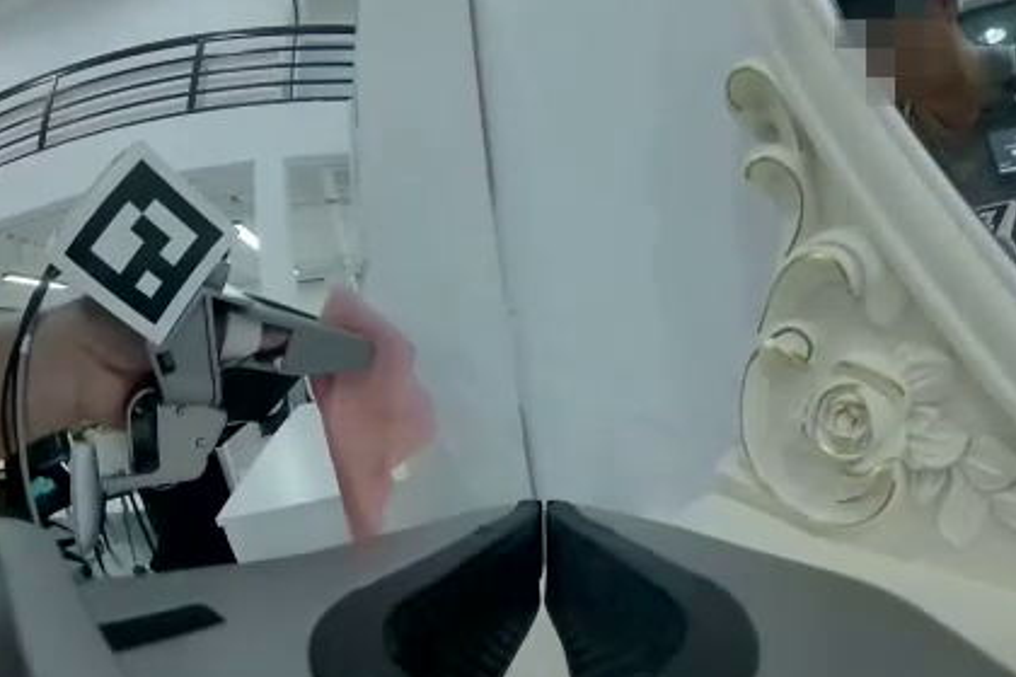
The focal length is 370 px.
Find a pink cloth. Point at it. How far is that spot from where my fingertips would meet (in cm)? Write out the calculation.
Where the fingertips would meet: at (517, 494), depth ≈ 10.7 cm
Pink cloth: at (378, 414), depth ≈ 26.4 cm
Forward = object depth - fingertip depth = 26.4 - 10.7 = 15.7 cm
Right of the fingertips ≈ -11.7 cm
Down from the fingertips ≈ 1.8 cm
Total distance = √(forward² + right² + down²) = √(15.7² + (-11.7)² + 1.8²) = 19.7 cm
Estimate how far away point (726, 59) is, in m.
0.25
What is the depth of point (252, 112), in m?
2.27
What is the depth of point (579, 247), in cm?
49.4
